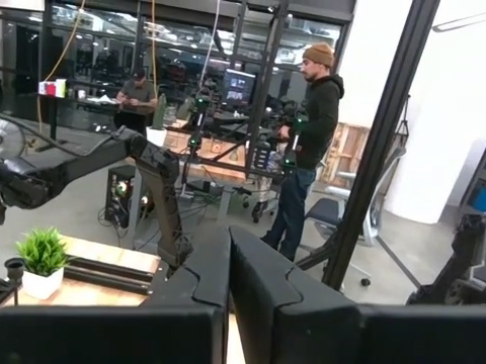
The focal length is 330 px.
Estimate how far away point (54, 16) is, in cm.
415.5
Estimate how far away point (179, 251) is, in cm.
76.7
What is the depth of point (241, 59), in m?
3.36
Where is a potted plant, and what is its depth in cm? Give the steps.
Pixel: (41, 249)
Opposite edges: (39, 229), (48, 297)
Span in pixels = sqrt((48 - 39)^2 + (297 - 229)^2) = 69 px
Physical span ≈ 16.2 cm
Depth = focal length * physical span / span in pixels = 330 * 16.2 / 69 = 77.5 cm
